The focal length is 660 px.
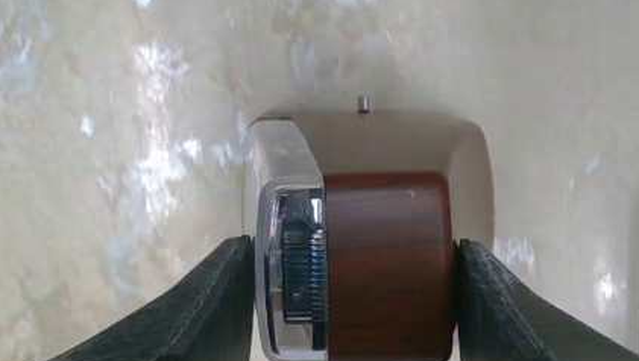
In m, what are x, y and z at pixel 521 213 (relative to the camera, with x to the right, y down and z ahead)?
(0.103, 0.017, 0.330)

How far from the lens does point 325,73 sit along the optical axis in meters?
0.326

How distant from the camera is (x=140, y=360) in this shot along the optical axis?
0.081m

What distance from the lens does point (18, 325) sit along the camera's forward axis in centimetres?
35.9

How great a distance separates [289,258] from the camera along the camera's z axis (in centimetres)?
12.8

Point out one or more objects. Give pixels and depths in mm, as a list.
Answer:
- metronome (375,257): 125 mm

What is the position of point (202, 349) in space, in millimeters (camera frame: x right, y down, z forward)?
(-16, 23, 92)

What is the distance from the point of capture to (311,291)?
0.127m

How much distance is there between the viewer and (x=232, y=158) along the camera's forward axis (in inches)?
13.23

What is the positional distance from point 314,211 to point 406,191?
18 millimetres

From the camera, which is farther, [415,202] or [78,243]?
[78,243]

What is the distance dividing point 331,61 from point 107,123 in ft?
0.384

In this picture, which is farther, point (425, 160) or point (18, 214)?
point (18, 214)

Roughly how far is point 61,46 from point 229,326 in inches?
10.43

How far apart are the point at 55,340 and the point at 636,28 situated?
0.339 metres

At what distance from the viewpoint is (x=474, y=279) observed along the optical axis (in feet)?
0.387

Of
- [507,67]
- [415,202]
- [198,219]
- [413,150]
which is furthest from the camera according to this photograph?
[198,219]

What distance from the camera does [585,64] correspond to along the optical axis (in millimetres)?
315
